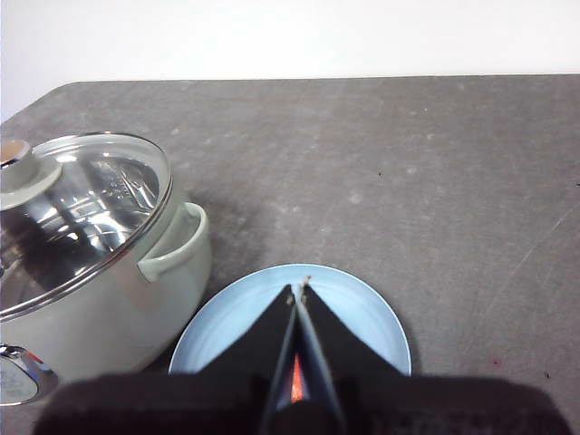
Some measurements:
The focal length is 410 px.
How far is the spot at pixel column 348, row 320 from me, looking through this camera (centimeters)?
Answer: about 38.4 cm
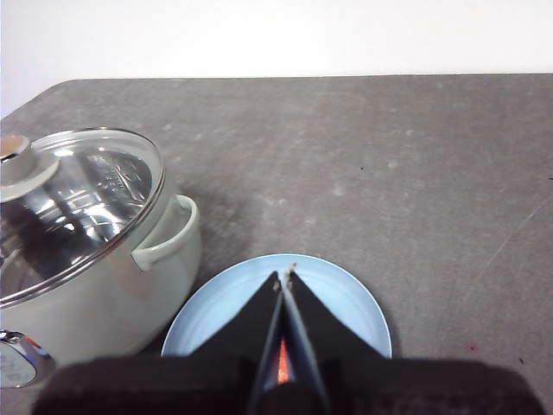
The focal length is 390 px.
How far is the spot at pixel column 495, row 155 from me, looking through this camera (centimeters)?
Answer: about 51.8 cm
